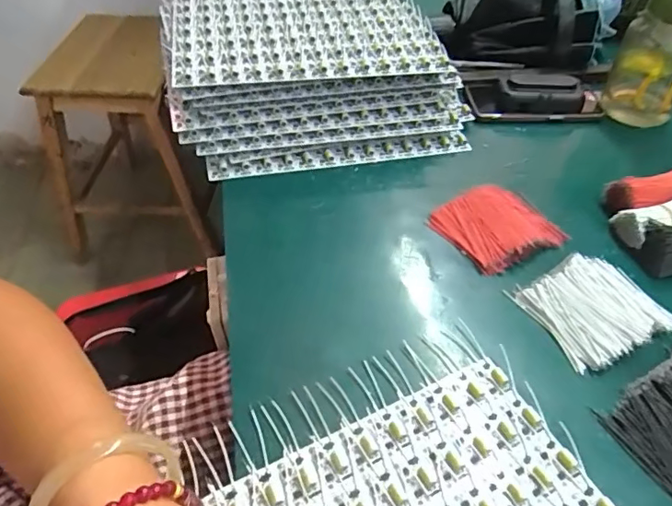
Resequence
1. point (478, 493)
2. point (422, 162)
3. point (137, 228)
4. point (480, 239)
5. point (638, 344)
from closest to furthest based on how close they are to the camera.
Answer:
1. point (478, 493)
2. point (638, 344)
3. point (480, 239)
4. point (422, 162)
5. point (137, 228)

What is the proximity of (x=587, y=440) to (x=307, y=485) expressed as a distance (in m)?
0.196

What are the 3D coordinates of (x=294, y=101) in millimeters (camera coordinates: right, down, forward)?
(-44, -159, 550)

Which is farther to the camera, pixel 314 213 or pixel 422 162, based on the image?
pixel 422 162

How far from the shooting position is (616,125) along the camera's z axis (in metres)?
0.616

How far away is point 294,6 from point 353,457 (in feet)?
1.788

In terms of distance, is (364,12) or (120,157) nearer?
(364,12)

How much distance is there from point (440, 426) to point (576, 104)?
455 mm

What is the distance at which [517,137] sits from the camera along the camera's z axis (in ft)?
2.012

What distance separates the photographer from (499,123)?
618 mm

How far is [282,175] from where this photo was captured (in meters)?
0.543

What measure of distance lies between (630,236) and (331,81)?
333mm

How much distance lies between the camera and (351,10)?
2.135ft

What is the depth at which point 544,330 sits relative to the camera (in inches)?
16.09

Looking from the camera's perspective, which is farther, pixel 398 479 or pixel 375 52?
pixel 375 52

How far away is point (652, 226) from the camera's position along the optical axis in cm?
45.7

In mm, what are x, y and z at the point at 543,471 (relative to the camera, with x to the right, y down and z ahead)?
(137, 144, 331)

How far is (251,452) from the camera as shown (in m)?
0.337

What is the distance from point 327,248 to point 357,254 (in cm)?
2.9

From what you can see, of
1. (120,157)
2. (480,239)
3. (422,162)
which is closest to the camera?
(480,239)

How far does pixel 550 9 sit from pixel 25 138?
61.39 inches

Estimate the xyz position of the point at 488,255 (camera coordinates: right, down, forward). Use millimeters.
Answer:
(136, 2, 455)

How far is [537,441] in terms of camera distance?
34.6cm
